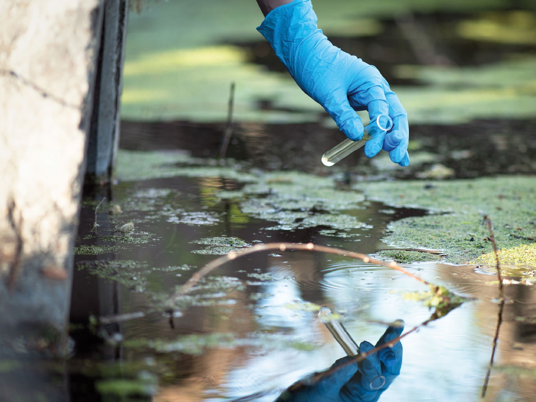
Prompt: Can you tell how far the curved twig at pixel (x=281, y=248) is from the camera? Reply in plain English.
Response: Along the camera's viewing axis, the curved twig at pixel (x=281, y=248) is 139.0 cm out.

